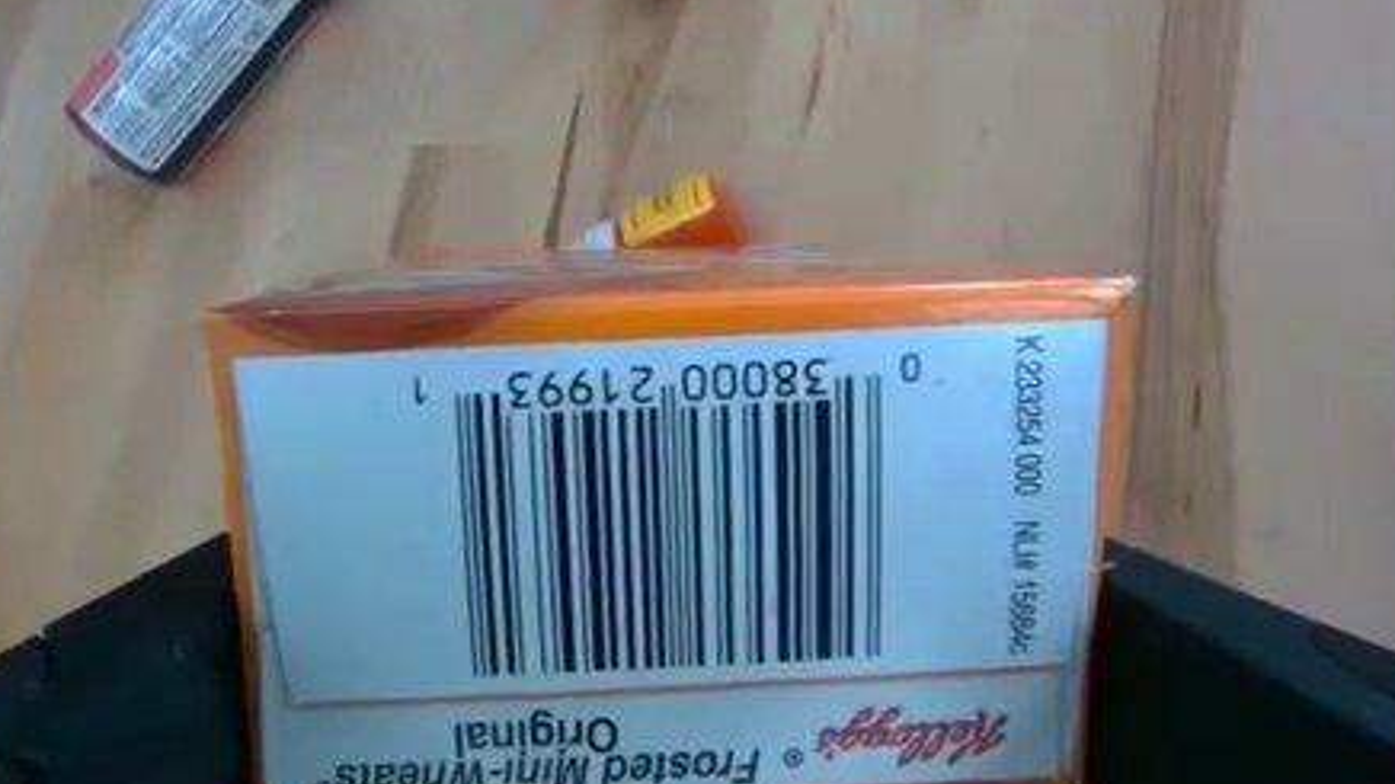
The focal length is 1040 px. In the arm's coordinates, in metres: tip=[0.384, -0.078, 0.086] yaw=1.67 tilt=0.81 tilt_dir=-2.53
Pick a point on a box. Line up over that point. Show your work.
Box: at (670, 507)
Where the gripper would land: (666, 550)
Offset right in the image: about 0.013 m
Offset up in the image: about -0.002 m
Image right, in the arm's axes = (cos(yaw), sin(yaw)) = (cos(1.67), sin(1.67)) = (-0.099, 0.995)
Image up, in the arm's axes = (-sin(yaw), cos(yaw)) = (-0.995, -0.099)
Move = offset right * image right + offset up * image up = 0.013 * (-0.099, 0.995) + (-0.002) * (-0.995, -0.099) = (0.001, 0.013) m
New position = tip + move = (0.384, -0.078) + (0.001, 0.013) = (0.385, -0.065) m
Distance to move = sqrt(0.001^2 + 0.013^2) = 0.013 m
Lined up before moving (within 0.02 m)? 0.013 < 0.02, so yes
